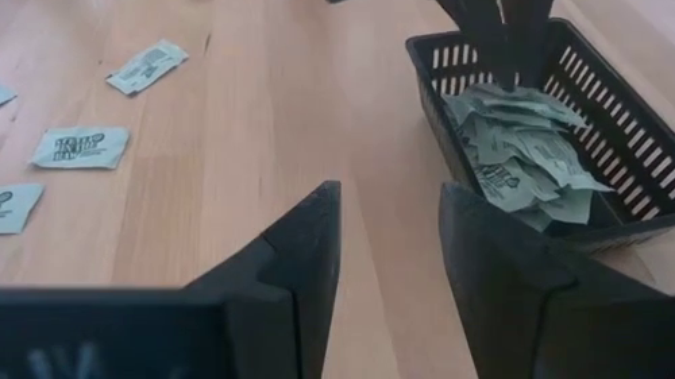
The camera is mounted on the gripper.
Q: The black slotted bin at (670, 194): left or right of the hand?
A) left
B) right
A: B
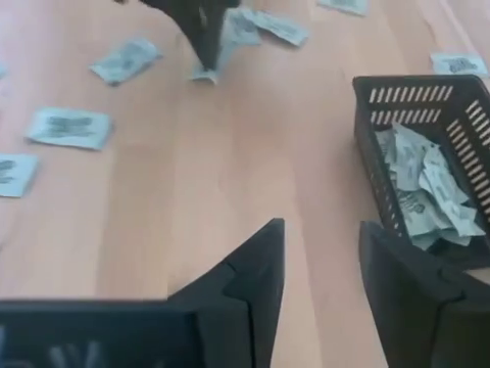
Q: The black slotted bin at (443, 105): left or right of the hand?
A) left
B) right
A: B
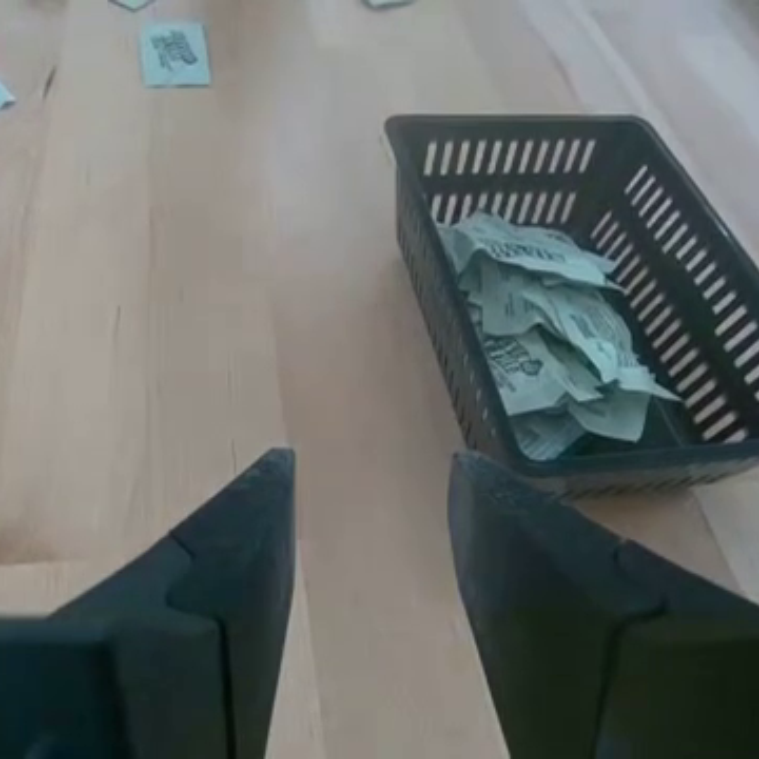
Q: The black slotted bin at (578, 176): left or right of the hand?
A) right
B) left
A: A
